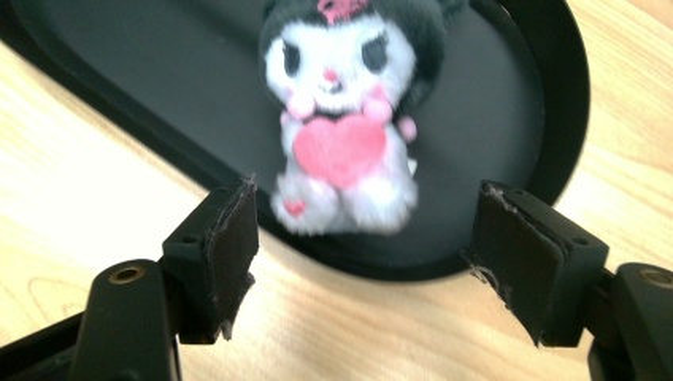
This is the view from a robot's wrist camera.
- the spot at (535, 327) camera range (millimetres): 73
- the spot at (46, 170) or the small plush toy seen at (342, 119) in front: small plush toy seen at (342, 119)
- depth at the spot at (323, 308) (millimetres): 166
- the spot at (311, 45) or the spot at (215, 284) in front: spot at (215, 284)
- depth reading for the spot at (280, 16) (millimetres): 127
